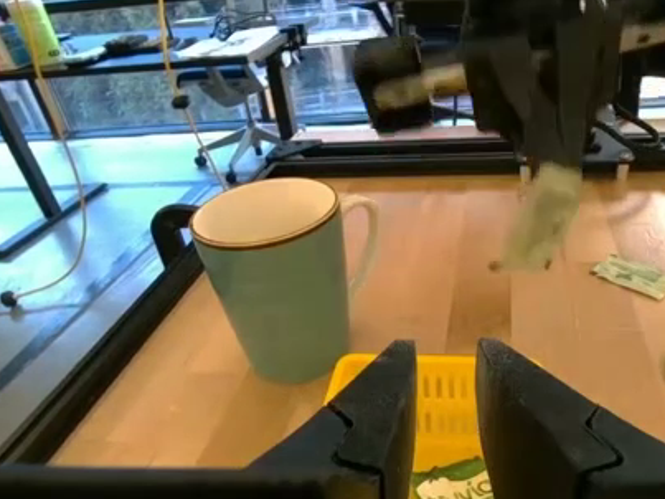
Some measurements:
<question>Quick one: depth of the surface at (438, 88) (metres)? Just the number.</question>
<answer>0.3</answer>
<question>Which object, the surface at (377, 285) or the surface at (84, 141), has more distance to the camera?</question>
<answer>surface at (84, 141)</answer>
<question>Depth of the surface at (98, 60) from the viewer (metres)? Just the number.</question>
<answer>1.9</answer>
<question>please estimate depth for the surface at (365, 149)
Use metres. Just the number.</question>
<answer>0.7</answer>
<question>What's the camera depth reading for the surface at (47, 349) (metres)? Just the number.</question>
<answer>1.8</answer>
<question>How far does the camera sit from the surface at (47, 28) (metres)? Just the number.</question>
<answer>1.9</answer>
